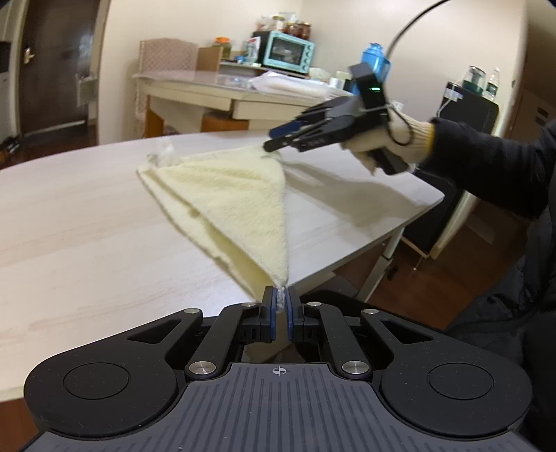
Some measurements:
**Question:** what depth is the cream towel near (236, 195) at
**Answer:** About 28.2 cm.

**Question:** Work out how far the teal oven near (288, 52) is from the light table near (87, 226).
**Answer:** About 207.2 cm.

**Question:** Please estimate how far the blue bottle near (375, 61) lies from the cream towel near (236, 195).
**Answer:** About 124.5 cm.

